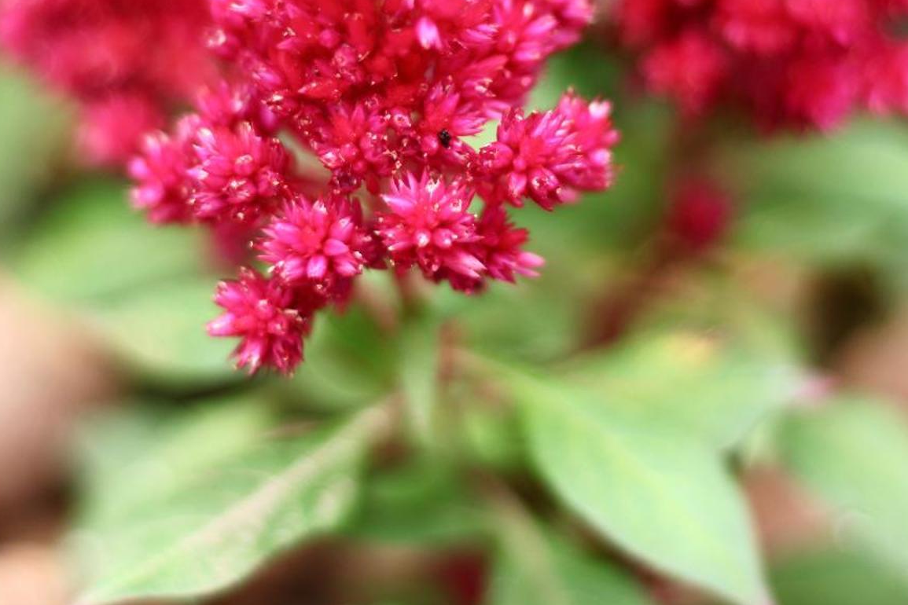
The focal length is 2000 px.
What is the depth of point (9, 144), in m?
0.406
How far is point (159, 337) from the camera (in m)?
0.322
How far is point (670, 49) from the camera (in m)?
0.298
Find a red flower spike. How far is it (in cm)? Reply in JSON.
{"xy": [375, 93], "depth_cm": 25.3}
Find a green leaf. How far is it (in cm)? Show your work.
Location: (229, 516)
Opposite edges: (81, 598), (389, 419)
Apparent size = √((389 - 81)² + (598 - 419)²) = 356 px
Physical size ≈ 4.9 cm
Depth = focal length × physical size / apparent size = 2000 × 4.9 / 356 = 27.5 cm
